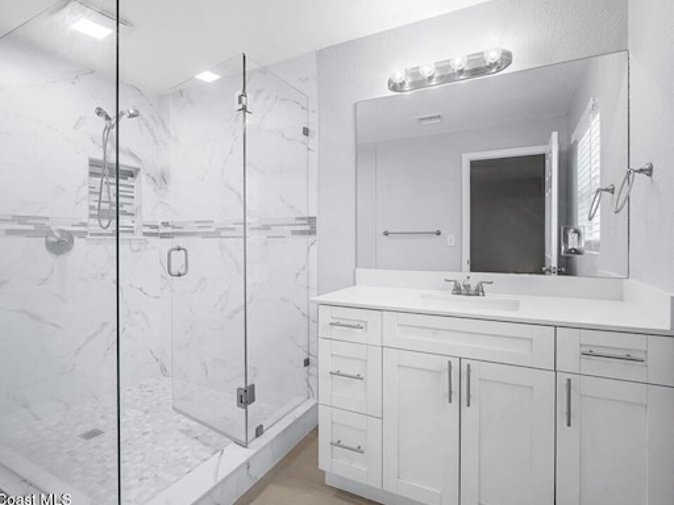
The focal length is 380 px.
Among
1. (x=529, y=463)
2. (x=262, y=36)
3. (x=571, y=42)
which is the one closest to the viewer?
(x=529, y=463)

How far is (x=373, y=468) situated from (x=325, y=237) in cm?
136

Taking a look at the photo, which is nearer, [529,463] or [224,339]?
[529,463]

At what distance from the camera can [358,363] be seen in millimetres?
1785

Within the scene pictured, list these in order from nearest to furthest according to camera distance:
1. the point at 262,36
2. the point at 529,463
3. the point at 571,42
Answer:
the point at 529,463 → the point at 571,42 → the point at 262,36

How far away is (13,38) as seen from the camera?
1.53m

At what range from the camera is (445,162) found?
215cm

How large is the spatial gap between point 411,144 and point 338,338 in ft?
3.99

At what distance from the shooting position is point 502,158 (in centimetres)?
203

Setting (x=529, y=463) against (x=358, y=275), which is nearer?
(x=529, y=463)

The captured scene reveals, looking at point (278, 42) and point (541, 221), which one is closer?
point (541, 221)

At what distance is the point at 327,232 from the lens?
2.52 meters

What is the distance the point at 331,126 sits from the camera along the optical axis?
2.49 meters

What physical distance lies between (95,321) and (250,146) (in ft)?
3.99

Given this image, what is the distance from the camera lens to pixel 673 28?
124 centimetres

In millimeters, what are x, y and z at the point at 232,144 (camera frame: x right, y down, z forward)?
(-596, -616, 2076)

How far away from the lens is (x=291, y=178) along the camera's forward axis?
7.95ft

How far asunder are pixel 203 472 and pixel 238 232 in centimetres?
119

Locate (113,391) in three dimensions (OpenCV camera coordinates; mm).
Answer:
(-779, 482, 1273)

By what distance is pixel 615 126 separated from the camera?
1.78 metres

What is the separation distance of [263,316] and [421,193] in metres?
1.18

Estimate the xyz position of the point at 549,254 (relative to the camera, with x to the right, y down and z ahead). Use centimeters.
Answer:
(106, 1, 196)

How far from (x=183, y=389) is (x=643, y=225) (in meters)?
2.49
